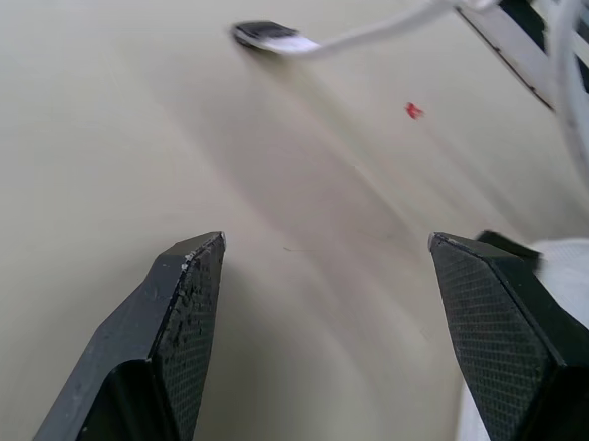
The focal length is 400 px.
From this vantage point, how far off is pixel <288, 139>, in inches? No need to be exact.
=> 6 in
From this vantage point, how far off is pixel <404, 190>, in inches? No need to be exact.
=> 7 in
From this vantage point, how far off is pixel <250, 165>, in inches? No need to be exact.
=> 5 in
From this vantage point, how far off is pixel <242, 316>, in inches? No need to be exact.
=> 4 in
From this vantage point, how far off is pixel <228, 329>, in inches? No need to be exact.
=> 4 in
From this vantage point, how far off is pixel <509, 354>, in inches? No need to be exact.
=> 3 in
